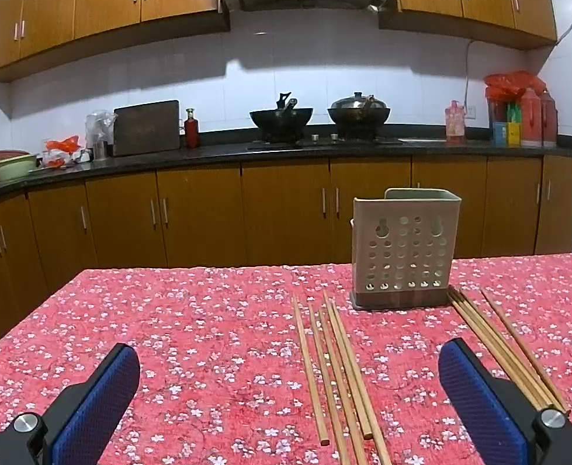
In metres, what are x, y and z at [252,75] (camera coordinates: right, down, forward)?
(-0.193, -0.910, 1.943)

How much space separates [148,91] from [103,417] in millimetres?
2205

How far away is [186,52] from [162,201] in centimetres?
99.4

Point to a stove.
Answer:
(325, 141)

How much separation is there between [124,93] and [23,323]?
1.919 metres

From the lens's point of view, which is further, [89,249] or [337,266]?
[89,249]

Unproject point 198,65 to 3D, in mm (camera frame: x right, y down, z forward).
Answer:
(-514, -980, 1917)

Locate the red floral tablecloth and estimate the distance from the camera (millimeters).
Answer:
(202, 358), 357 millimeters

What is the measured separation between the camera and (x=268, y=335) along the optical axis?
0.400 meters

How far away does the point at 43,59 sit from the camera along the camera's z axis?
1.635 m

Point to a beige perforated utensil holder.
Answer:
(405, 250)

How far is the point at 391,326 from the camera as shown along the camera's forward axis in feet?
1.323

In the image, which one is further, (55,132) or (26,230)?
(55,132)

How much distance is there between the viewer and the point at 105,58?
1.870 metres

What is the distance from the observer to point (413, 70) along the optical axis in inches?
76.78

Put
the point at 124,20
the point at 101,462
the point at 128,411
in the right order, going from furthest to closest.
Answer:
the point at 124,20 → the point at 128,411 → the point at 101,462

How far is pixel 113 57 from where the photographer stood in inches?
73.75

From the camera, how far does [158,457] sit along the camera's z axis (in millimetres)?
225

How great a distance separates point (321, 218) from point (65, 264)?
1.306m

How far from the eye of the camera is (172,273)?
582mm
